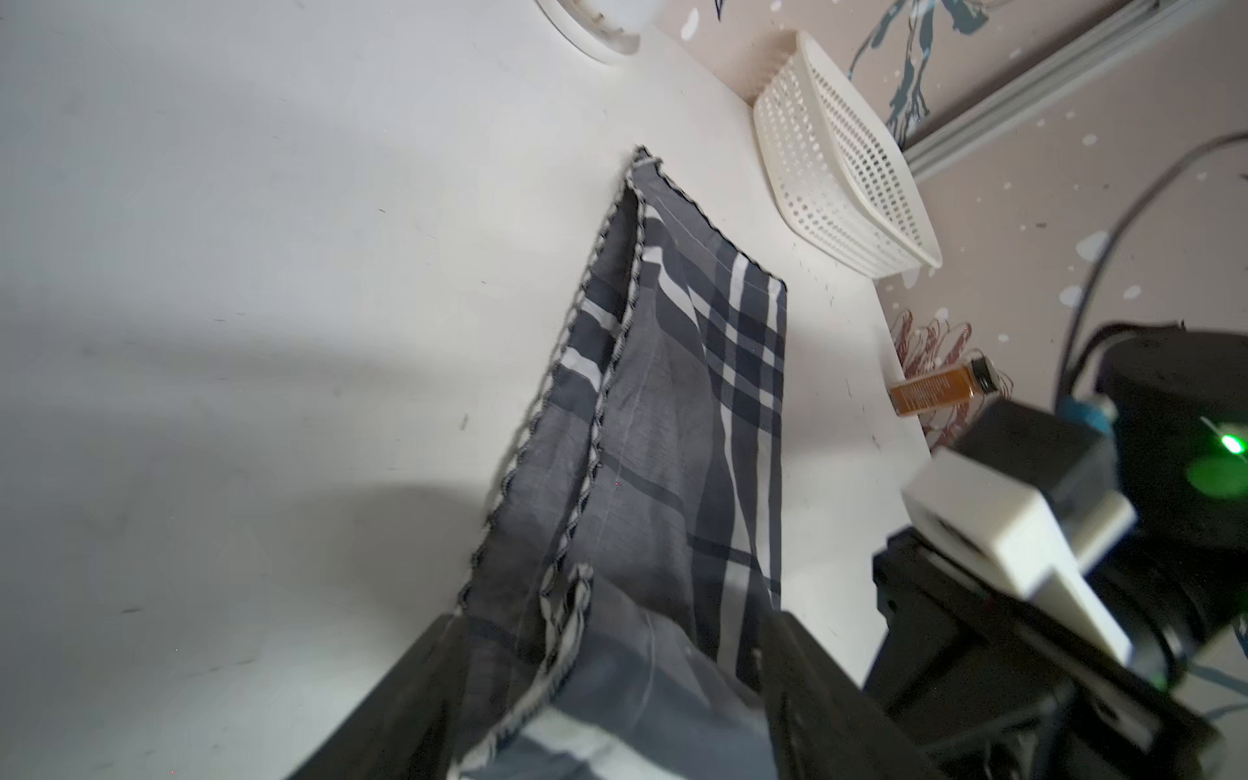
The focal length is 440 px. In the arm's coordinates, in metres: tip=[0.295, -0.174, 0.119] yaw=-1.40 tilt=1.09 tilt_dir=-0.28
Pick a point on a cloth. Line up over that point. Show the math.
Cloth: at (626, 561)
Going straight down, the gripper lands at: (441, 622)
Gap right in the picture ≈ 0.087 m
Gap up in the picture ≈ 0.024 m
Picture right, in the arm's axes = (cos(yaw), sin(yaw)) = (cos(-1.40), sin(-1.40)) = (0.170, -0.985)
Picture up, in the arm's axes = (-sin(yaw), cos(yaw)) = (0.985, 0.170)
Move = gap right · picture right + gap up · picture up = 0.087 · (0.170, -0.985) + 0.024 · (0.985, 0.170) = (0.038, -0.082) m
Goal = tip + move = (0.295, -0.174) + (0.038, -0.082) = (0.333, -0.256) m
Length of the move = √(0.038² + (-0.082)²) = 0.090 m
Already lined up (within 0.02 m)? 0.090 ≥ 0.02, so no
